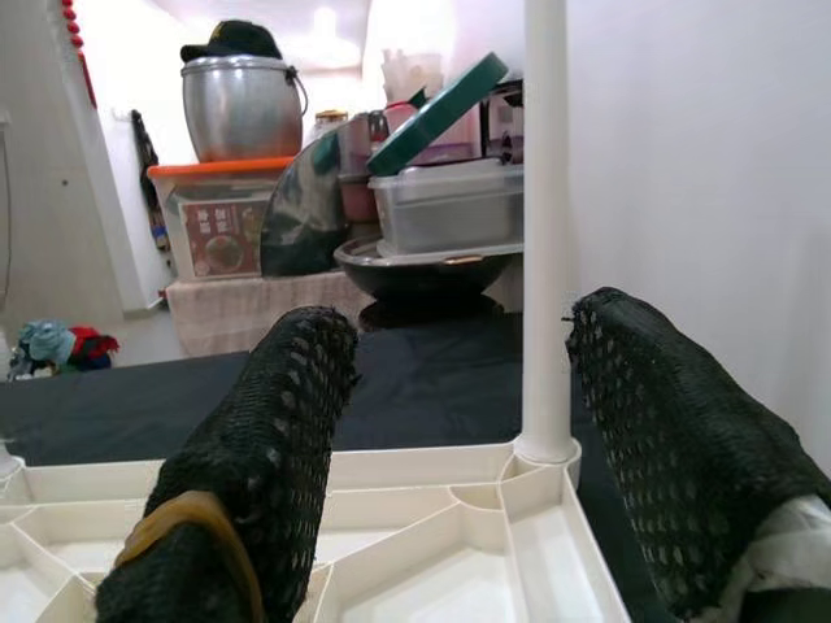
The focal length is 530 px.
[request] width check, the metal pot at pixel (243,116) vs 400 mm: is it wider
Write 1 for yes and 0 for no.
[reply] 0
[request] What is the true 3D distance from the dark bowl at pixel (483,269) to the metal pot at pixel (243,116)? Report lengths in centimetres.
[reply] Roughly 64.0 cm.
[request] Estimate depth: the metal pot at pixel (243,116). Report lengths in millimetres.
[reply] Around 1097 mm.
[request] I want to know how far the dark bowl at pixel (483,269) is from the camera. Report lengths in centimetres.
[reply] It's about 82.1 cm away.
